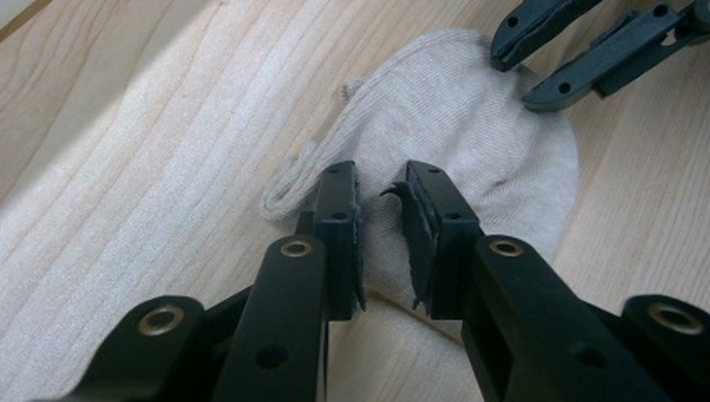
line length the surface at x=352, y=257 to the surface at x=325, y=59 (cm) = 9
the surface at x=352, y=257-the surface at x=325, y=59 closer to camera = surface at x=352, y=257
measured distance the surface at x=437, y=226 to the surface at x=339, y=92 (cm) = 7
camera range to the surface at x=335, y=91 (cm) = 13
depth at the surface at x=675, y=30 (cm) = 10
